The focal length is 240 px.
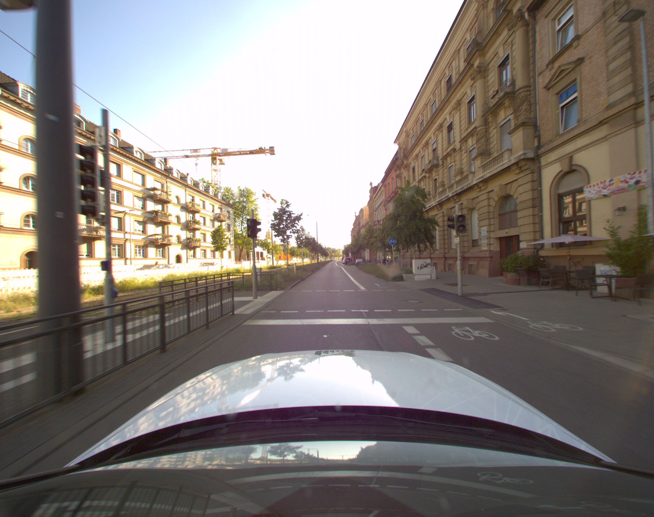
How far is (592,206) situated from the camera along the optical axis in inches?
377

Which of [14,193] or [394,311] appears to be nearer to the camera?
[394,311]

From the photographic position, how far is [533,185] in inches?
484

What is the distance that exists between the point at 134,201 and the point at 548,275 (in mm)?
41095

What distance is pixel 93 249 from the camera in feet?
84.8

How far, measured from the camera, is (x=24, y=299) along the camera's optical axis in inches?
411

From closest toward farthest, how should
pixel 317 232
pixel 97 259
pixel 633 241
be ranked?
pixel 633 241, pixel 97 259, pixel 317 232

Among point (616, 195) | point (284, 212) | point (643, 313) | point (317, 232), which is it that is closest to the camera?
point (643, 313)

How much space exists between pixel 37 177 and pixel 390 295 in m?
9.78

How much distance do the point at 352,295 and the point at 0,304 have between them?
13.8 meters

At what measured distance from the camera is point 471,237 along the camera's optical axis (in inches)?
732

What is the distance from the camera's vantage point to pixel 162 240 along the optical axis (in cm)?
3630

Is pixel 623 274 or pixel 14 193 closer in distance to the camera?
pixel 623 274

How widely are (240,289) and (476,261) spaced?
630 inches

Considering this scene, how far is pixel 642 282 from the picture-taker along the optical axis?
22.3 feet

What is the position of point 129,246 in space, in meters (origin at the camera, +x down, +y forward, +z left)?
(-1.28, 30.23, 25.03)

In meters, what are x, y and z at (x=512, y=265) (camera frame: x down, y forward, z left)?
(0.41, 11.59, -8.56)

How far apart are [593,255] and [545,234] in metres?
2.47

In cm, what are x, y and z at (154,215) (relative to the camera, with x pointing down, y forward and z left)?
(-575, 3448, 2492)

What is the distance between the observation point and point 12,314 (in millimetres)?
8522

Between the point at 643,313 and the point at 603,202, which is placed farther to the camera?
the point at 603,202

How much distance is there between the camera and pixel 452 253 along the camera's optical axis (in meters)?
21.3

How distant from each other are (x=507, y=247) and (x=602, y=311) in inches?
391
